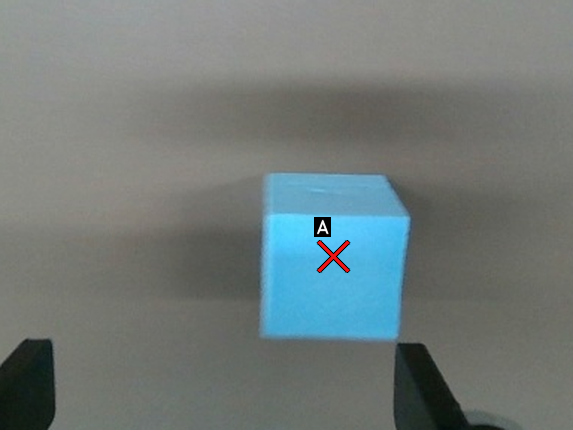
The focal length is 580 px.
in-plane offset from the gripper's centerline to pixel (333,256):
4 cm right, then 0 cm up.
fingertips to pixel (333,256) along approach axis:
8 cm.
